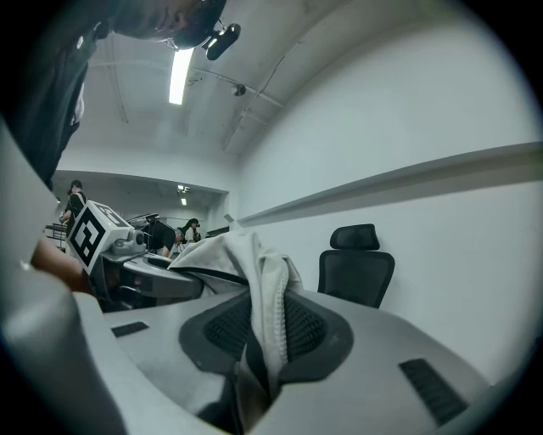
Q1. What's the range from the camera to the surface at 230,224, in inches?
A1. 109 in, roughly.

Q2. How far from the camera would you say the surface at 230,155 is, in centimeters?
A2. The depth is 275 cm.

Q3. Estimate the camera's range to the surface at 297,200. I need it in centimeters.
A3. Depth: 125 cm.

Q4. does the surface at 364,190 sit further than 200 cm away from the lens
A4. No

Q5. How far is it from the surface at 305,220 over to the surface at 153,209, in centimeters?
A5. Estimated: 546 cm.

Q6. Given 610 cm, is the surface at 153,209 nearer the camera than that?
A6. Yes

